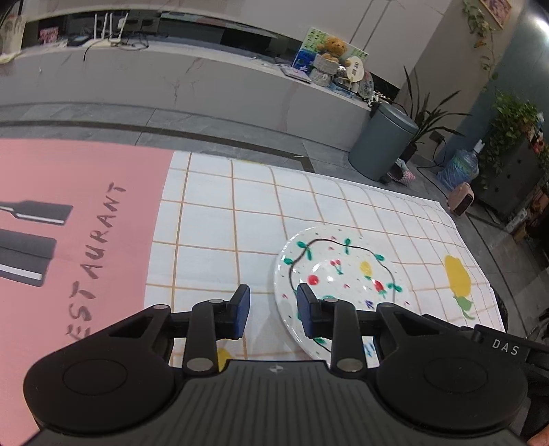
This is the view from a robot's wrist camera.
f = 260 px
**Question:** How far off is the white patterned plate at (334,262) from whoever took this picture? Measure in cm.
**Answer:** 23.1 centimeters.

